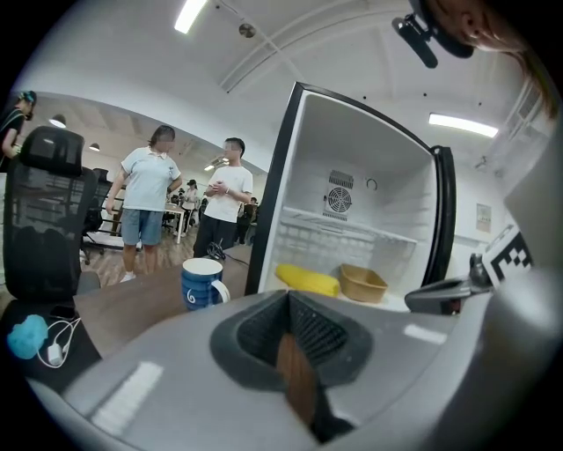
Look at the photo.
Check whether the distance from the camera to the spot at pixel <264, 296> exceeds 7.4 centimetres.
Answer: Yep
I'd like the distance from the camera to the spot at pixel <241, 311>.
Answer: 7.2 centimetres
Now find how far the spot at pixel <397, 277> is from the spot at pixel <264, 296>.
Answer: 40.1 centimetres
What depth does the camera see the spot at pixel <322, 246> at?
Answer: 41.8 centimetres
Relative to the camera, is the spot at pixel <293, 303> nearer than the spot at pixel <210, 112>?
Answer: Yep
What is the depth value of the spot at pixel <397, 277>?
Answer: 29.3 centimetres
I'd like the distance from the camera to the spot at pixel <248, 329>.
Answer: 6.2 centimetres
